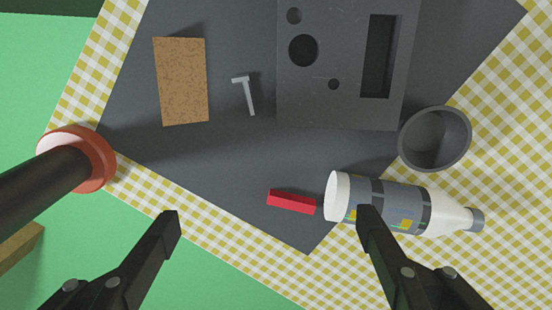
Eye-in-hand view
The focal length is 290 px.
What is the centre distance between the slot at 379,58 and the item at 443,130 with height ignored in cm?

11.3 cm

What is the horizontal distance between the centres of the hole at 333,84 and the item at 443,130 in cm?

13.1 cm

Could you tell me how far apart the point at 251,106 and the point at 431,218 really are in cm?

24.0 cm

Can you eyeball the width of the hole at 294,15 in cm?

1.6 cm

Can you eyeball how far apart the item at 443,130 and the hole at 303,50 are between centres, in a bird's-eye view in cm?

17.5 cm

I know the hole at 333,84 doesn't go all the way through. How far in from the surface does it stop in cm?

1.0 cm

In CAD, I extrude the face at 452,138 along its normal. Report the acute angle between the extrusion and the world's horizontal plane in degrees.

27 deg

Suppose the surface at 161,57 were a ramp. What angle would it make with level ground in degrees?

36 deg

